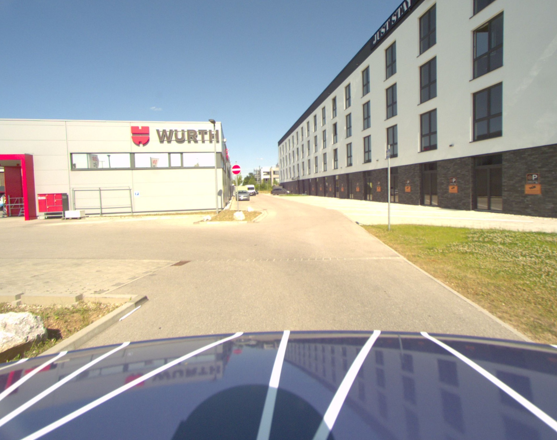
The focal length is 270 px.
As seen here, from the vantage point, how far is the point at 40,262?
7.89 metres

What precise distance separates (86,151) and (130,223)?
306 inches

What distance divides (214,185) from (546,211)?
18.4 metres

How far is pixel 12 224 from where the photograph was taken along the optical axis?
1716 centimetres

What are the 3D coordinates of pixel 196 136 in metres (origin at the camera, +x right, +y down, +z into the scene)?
(-5.97, -6.17, 19.37)

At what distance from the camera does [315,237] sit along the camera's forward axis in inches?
369

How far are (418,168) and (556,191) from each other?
26.5 feet

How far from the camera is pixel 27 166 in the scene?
1774cm

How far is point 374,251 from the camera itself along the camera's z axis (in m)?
7.08

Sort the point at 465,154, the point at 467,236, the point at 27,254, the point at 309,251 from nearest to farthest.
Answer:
the point at 309,251, the point at 467,236, the point at 27,254, the point at 465,154

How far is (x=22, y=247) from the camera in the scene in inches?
401

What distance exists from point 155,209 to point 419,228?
17.1 m

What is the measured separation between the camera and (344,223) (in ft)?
39.8

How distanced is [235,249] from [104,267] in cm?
340

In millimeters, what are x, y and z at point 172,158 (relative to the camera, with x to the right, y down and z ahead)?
(-7823, -4579, 19738)

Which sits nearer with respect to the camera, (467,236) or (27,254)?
(467,236)

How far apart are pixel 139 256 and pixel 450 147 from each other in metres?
16.3

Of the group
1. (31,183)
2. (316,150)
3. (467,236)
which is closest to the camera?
(467,236)

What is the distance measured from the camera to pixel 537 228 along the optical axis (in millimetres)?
9068

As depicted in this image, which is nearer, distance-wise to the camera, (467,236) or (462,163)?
(467,236)

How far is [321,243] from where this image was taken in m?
8.41

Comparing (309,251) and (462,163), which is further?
(462,163)

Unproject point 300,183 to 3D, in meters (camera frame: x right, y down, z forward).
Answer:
(4.39, -7.26, 51.72)
